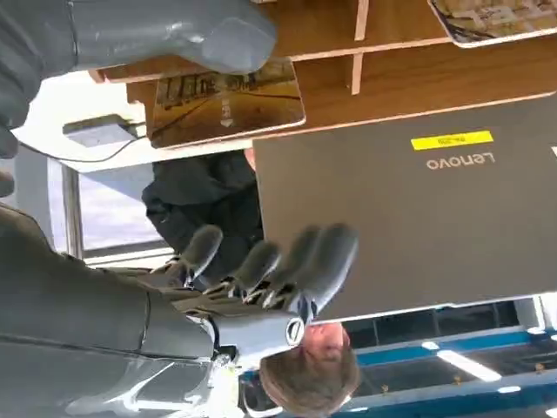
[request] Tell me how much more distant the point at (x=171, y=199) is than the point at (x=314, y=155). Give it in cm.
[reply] 55.5
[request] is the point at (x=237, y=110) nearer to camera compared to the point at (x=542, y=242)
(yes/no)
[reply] yes
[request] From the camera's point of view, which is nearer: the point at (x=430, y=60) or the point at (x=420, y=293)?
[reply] point at (x=430, y=60)
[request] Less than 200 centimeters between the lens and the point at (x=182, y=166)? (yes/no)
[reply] yes
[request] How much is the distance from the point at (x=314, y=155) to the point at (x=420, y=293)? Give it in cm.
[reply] 14.2
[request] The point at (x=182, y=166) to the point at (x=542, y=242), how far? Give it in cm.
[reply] 73.3
